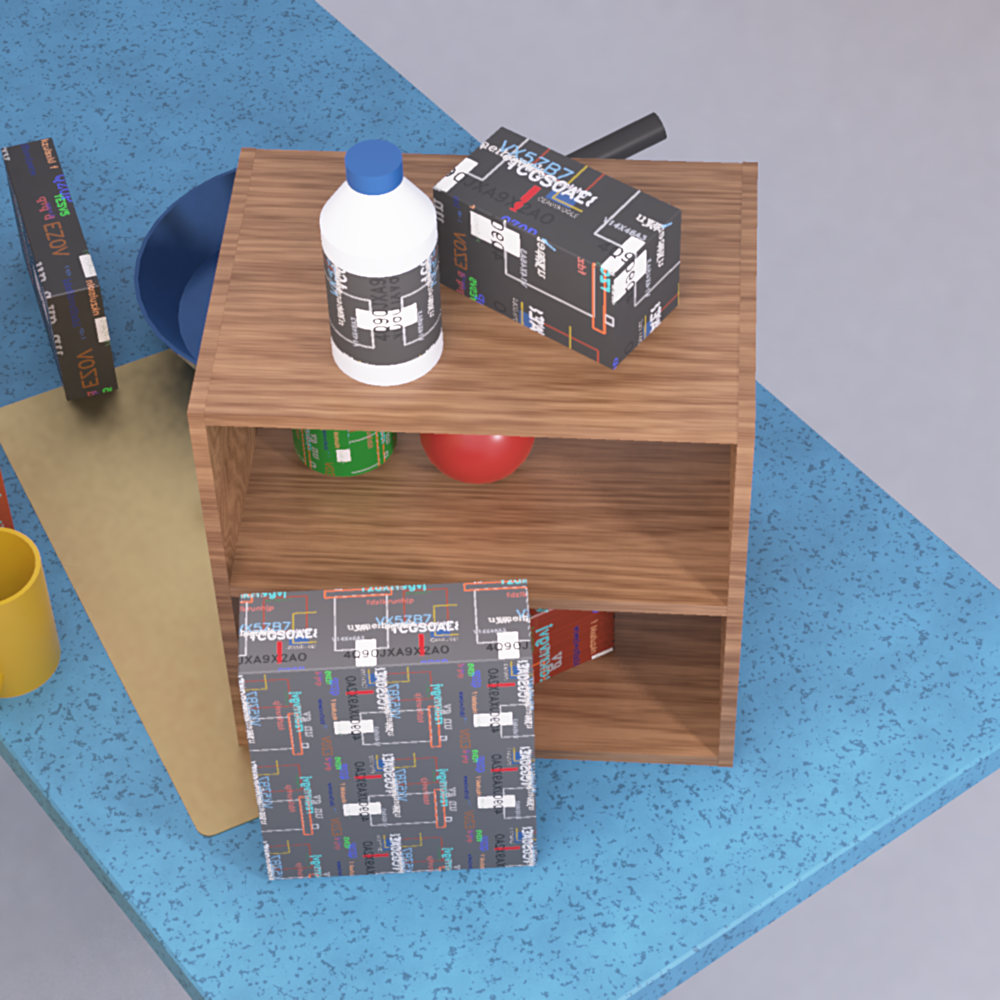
- Can you tell how much farther the camera is from the box at (60, 269) than from the bottle at (381, 270)?
(1) 3.0 feet
(2) 6.3 feet
(3) 1.4 feet
- 3
- Is the surface at (117, 703) farther from the camera than the surface at (565, 432), or is it the other way around?
(1) the surface at (565, 432)
(2) the surface at (117, 703)
- 2
- Camera distance of the surface at (196, 407)?
(1) 4.9 feet
(2) 9.7 feet
- 1
- Pick the nearer of the surface at (65, 268) and the surface at (594, 195).
(1) the surface at (65, 268)
(2) the surface at (594, 195)
- 2
- Where along the depth axis is the surface at (574, 613), counting from the camera?
(1) 1.5 feet
(2) 10.8 feet
(3) 2.8 feet
(4) 5.6 feet
- 4
- What's the distance from my viewpoint to the surface at (194, 993)?
(1) 5.3 feet
(2) 15.6 feet
(3) 26.8 feet
(4) 9.1 feet
- 1
